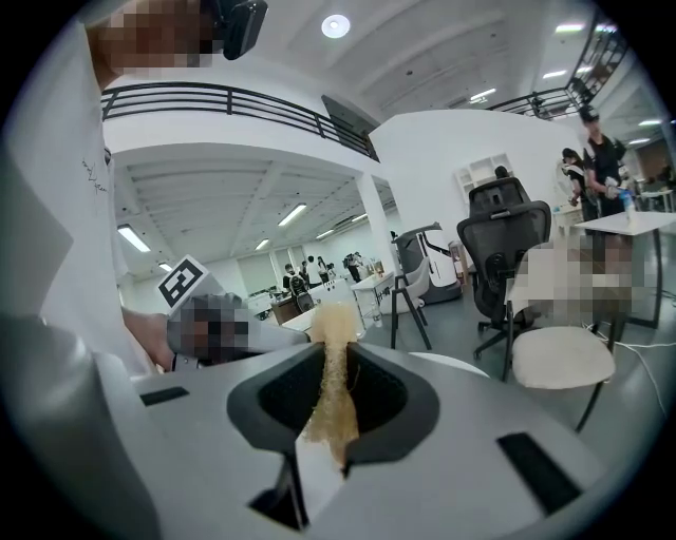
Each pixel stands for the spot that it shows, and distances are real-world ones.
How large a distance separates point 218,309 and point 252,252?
5.82 m

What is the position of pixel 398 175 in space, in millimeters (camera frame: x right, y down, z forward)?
(1265, -1979, 3035)

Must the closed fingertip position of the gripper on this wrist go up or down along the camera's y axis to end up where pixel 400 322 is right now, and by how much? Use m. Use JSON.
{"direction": "down", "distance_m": 0.647}

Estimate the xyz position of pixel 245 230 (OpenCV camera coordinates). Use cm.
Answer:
(-247.6, -97.5, 377.7)

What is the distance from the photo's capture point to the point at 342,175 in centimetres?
307.8

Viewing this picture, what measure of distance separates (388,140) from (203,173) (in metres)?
3.58

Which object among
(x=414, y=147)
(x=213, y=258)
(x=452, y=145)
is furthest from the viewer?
(x=213, y=258)

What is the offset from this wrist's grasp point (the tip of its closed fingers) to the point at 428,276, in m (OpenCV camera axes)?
(0.762, 0.028, 1.150)

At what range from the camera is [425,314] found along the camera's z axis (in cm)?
182.4

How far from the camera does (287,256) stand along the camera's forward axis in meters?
5.62

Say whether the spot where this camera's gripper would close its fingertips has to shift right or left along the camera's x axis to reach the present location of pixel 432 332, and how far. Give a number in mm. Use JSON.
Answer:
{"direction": "right", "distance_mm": 953}

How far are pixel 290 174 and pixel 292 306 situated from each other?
269.1 cm

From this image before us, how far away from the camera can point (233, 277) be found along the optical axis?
15.820ft

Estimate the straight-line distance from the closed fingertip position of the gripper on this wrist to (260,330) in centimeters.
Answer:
7.7

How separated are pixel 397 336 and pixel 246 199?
3353 mm

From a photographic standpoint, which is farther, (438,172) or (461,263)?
(438,172)

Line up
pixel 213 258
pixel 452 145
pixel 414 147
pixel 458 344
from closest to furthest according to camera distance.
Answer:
pixel 458 344, pixel 452 145, pixel 414 147, pixel 213 258

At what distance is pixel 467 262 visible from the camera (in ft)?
8.22

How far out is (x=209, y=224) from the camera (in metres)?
2.86

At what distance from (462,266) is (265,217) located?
14.473 ft

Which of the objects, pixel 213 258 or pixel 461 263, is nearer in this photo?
pixel 461 263

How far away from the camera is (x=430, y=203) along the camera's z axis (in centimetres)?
273.6

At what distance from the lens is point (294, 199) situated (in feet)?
11.39

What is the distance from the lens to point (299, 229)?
5196 millimetres

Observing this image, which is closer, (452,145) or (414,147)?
(452,145)

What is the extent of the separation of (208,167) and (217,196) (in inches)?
31.15

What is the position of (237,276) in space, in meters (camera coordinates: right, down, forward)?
(-3.500, 0.322, 4.880)
